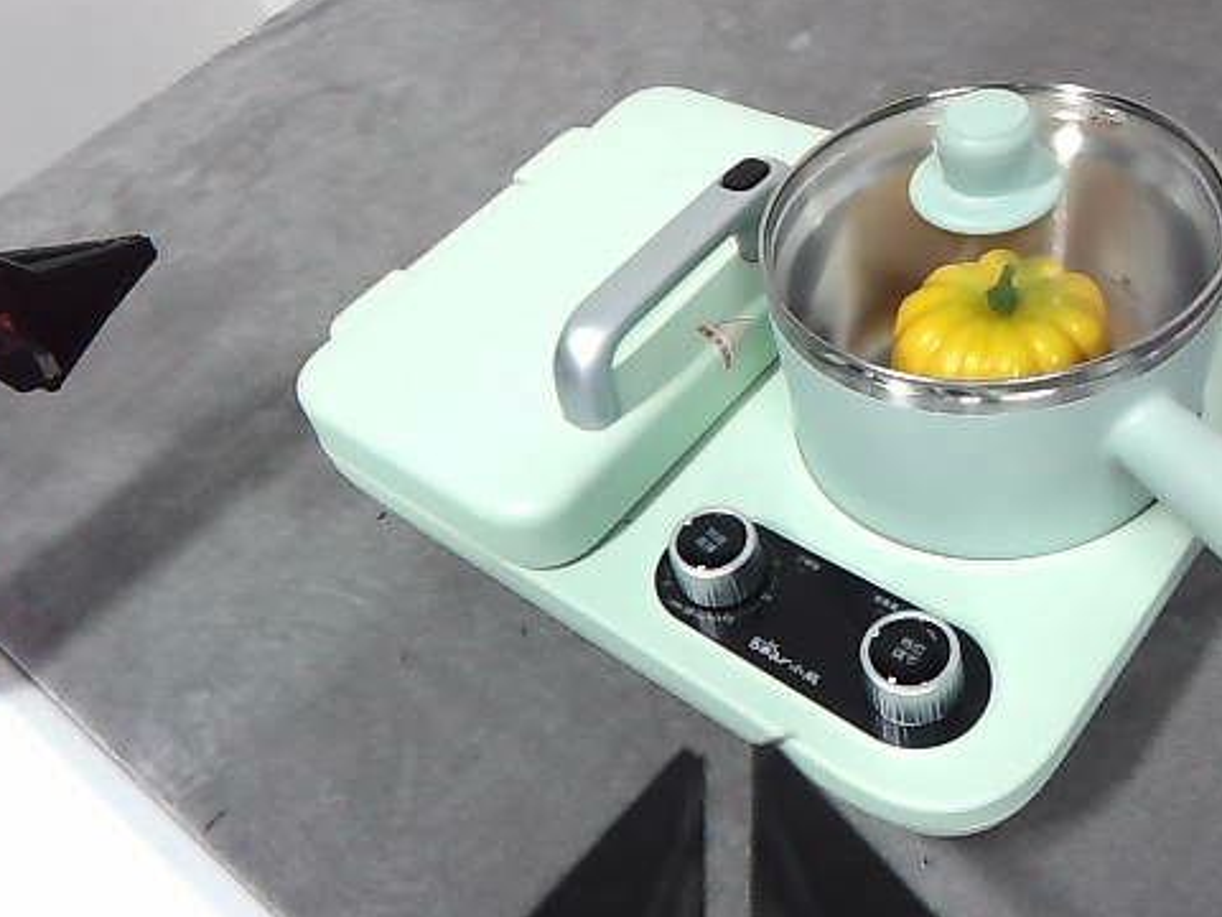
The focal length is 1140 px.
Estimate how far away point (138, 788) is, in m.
0.48
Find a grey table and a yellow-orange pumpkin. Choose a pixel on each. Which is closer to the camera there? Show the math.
Grey table: at (271, 717), depth ≈ 49.4 cm
Yellow-orange pumpkin: at (996, 322), depth ≈ 41.3 cm
Compare the depths: 41.3 < 49.4
Answer: yellow-orange pumpkin
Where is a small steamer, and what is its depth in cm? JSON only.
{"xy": [981, 454], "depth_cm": 36.9}
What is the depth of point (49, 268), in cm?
47.9
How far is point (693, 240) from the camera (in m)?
0.45
